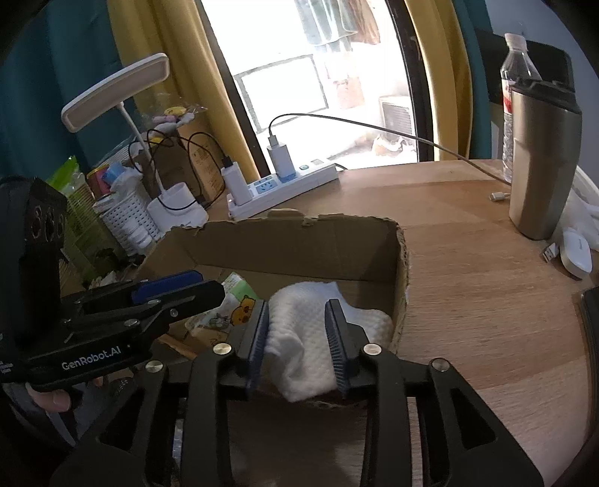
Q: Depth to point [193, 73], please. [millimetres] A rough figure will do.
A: 370 mm
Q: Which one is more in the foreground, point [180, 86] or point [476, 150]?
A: point [180, 86]
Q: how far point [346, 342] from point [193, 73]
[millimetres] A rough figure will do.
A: 565 mm
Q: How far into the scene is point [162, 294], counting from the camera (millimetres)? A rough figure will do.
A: 119 mm
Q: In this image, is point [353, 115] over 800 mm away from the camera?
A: yes
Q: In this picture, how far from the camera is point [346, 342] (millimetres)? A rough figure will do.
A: 82 mm
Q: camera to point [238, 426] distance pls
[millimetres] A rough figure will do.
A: 136 mm
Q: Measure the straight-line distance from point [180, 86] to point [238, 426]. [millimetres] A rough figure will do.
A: 625 mm
